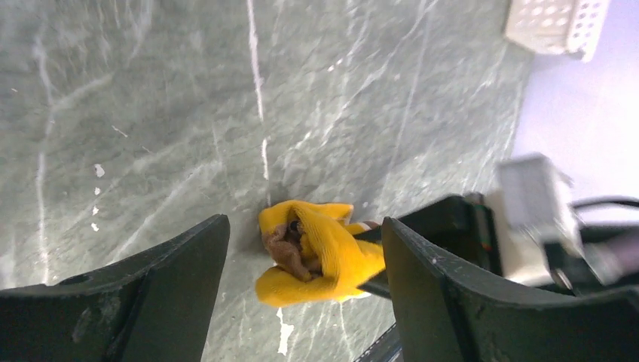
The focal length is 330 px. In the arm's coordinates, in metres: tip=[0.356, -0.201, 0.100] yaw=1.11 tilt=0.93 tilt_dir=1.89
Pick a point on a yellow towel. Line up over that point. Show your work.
Yellow towel: at (351, 258)
Where the gripper would land: (214, 180)
Offset right in the picture ≈ 0.054 m
Offset up in the picture ≈ -0.047 m
Picture right, in the arm's axes = (cos(yaw), sin(yaw)) = (cos(1.11), sin(1.11)) = (0.445, 0.896)
Picture up, in the arm's axes = (-sin(yaw), cos(yaw)) = (-0.896, 0.445)
Move = offset right · picture right + offset up · picture up = 0.054 · (0.445, 0.896) + (-0.047) · (-0.896, 0.445) = (0.066, 0.027) m
Goal = tip + move = (0.356, -0.201) + (0.066, 0.027) = (0.422, -0.174) m
Distance to move = √(0.066² + 0.027²) = 0.071 m
Lined up before moving (within 0.02 m)? 0.071 ≥ 0.02, so no
